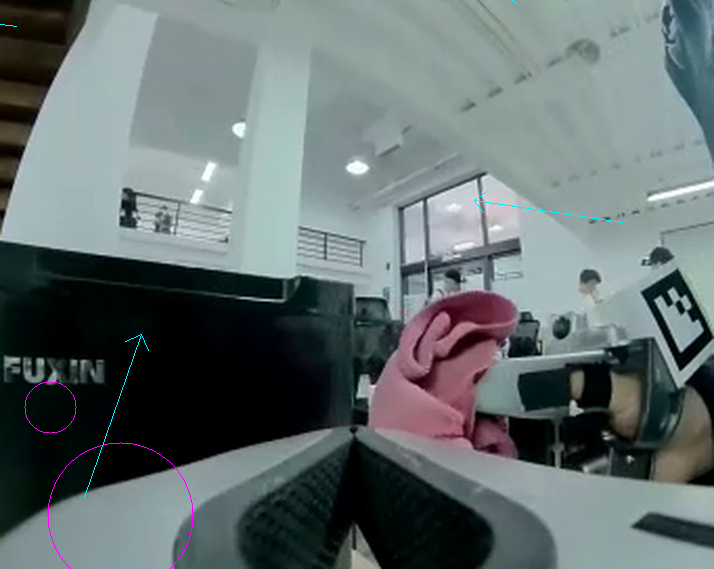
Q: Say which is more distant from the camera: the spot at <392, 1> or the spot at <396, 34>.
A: the spot at <396, 34>
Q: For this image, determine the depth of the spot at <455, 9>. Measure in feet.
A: 4.6 feet
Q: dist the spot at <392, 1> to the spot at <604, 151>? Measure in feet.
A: 8.2 feet
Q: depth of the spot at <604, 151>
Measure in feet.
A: 8.2 feet
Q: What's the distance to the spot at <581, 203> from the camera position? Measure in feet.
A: 11.7 feet
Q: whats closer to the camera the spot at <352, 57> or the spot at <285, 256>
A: the spot at <285, 256>
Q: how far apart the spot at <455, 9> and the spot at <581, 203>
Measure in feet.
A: 10.6 feet
